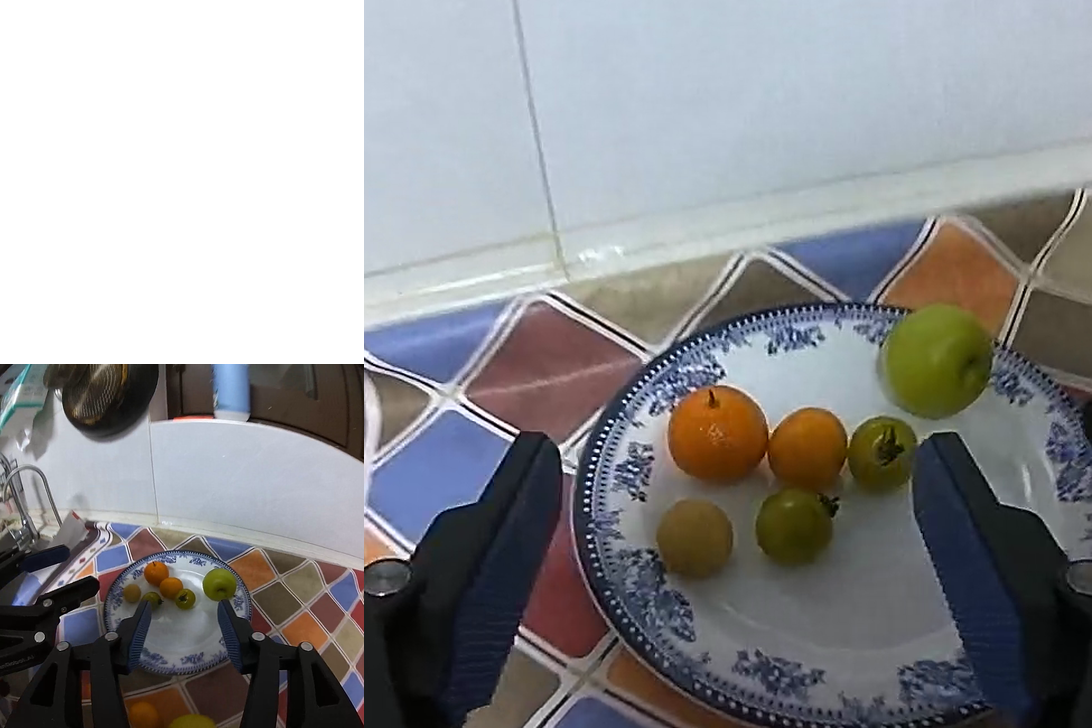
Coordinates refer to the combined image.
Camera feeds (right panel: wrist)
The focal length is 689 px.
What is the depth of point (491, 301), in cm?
31.8
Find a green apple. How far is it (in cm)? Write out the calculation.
Location: (937, 358)
Edges: (912, 311), (961, 411)
Size in the image = √((961 − 912)² + (411 − 311)²) = 111 px
Real size ≈ 4.9 cm
Depth = focal length × real size ÷ size in the image = 689 × 4.9 ÷ 111 = 30.4 cm
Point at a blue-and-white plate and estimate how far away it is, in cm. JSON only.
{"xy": [876, 627], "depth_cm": 21.4}
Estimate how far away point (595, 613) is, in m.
0.23
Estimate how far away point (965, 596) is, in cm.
8.7
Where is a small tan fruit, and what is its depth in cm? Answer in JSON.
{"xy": [694, 534], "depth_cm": 23.0}
